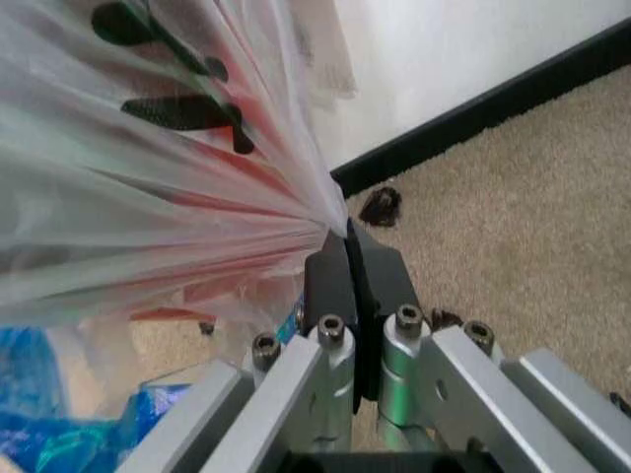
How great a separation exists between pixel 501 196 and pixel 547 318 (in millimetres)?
148

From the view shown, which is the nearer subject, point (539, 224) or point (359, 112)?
point (539, 224)

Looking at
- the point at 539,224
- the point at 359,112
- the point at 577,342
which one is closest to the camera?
the point at 577,342

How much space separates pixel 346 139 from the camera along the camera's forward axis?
1.630ft

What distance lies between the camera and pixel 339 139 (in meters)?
0.49

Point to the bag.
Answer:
(301, 197)

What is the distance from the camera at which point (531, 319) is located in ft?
1.11

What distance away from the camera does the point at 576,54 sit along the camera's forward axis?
1.427 feet

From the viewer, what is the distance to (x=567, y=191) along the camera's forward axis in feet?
1.31

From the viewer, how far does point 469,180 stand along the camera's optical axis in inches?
18.48

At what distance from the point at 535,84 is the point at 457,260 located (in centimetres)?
23.2

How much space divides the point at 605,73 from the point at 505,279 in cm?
29.3

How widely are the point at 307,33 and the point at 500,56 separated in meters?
0.28

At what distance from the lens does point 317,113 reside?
46.9 centimetres

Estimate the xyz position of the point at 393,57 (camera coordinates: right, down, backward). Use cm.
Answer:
(11.0, -18.5, -43.3)

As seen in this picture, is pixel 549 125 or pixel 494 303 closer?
pixel 494 303

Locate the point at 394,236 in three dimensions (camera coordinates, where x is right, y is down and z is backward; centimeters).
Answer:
(12.4, -0.3, -48.2)

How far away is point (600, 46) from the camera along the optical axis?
43.1 cm
